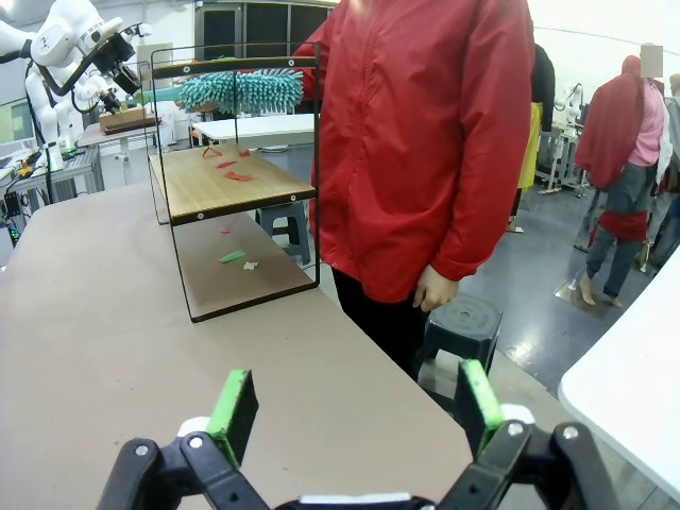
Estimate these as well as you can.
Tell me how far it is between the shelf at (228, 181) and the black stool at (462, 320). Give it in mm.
approximately 972 millimeters
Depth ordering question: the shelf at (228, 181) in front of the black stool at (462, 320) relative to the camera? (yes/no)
yes
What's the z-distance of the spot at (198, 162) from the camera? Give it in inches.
approximately 26.3 inches
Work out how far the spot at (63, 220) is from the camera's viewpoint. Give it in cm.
approximately 83.8 centimeters
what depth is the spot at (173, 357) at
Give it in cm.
approximately 45.2 centimeters
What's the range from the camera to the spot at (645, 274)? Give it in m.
approximately 2.337 meters
